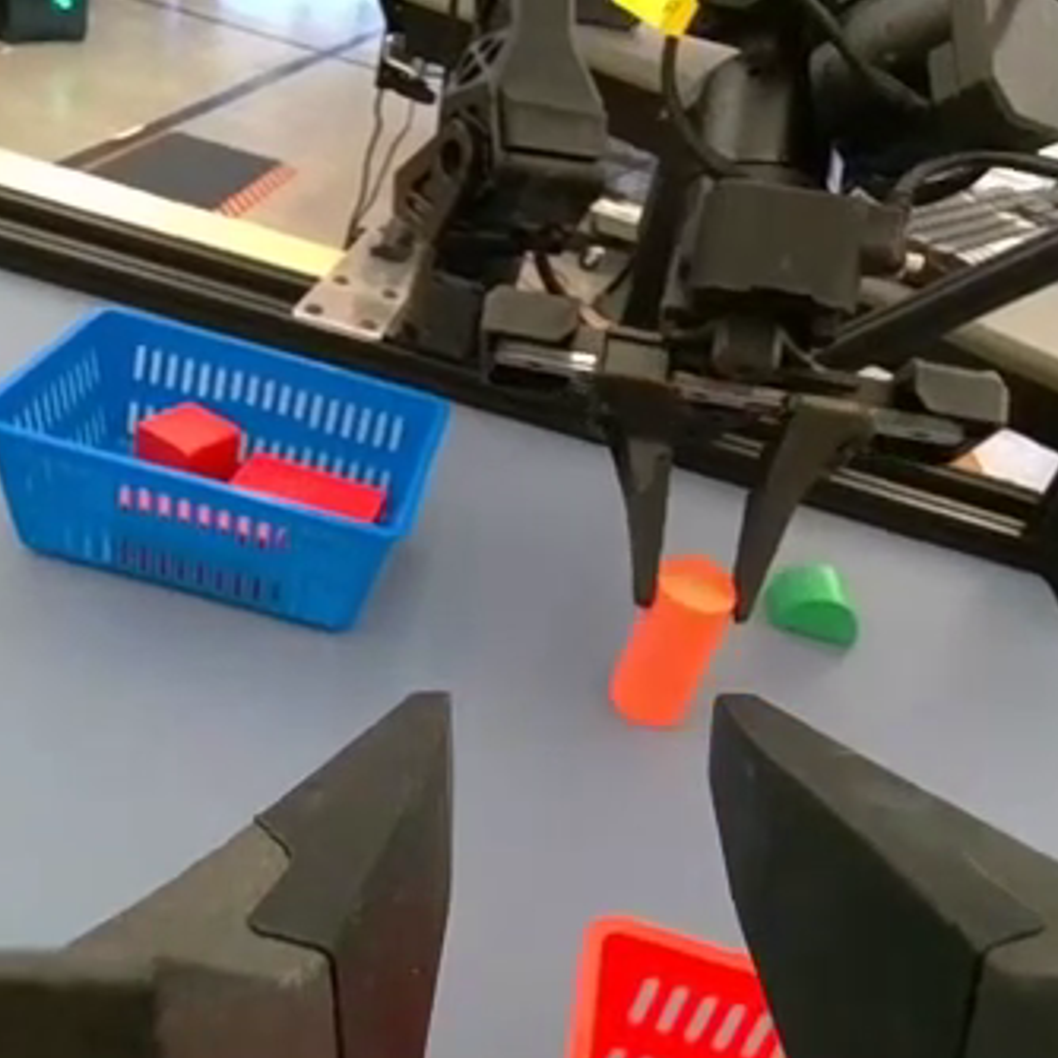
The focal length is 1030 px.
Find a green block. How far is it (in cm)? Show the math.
Position in the image: (809, 603)
Opposite edges: (801, 639), (826, 564)
Size in the image = sqrt((826 - 801)^2 + (639 - 564)^2) = 79 px
Actual size: about 3.7 cm
Distance from the camera = focal length * actual size / size in the image = 1030 * 3.7 / 79 = 48.2 cm
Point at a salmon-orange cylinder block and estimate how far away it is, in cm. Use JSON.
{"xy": [673, 650], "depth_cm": 37.5}
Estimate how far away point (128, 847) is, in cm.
29.4
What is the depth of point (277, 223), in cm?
322.7
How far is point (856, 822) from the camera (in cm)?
7.4
